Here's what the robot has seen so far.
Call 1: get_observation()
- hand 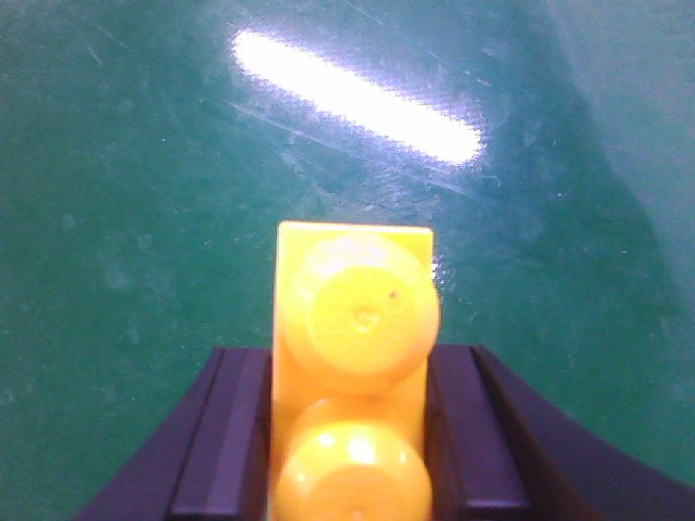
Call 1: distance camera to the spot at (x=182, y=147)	0.317 metres.
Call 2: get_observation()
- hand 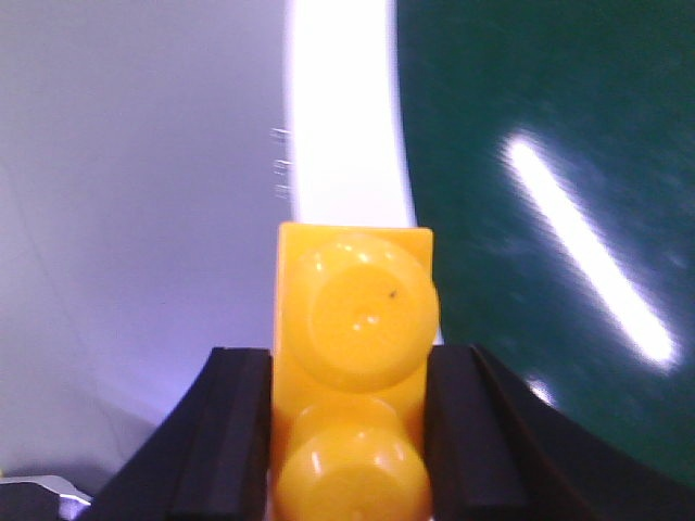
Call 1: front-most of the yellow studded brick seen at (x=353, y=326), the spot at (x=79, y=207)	The yellow studded brick seen at (x=353, y=326).
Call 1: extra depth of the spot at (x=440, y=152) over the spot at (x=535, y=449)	0.260 metres.
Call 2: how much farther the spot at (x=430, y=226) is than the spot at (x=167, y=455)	0.251 metres.
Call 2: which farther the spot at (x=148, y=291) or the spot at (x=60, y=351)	The spot at (x=60, y=351).
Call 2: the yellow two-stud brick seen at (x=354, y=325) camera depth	0.096 metres.
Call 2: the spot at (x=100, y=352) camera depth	1.060 metres.
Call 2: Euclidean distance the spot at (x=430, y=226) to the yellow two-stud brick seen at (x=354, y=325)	0.243 metres.
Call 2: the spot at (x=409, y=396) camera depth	0.106 metres.
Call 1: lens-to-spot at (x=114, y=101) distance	0.322 metres.
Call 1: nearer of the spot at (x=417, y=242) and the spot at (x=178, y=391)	The spot at (x=417, y=242).
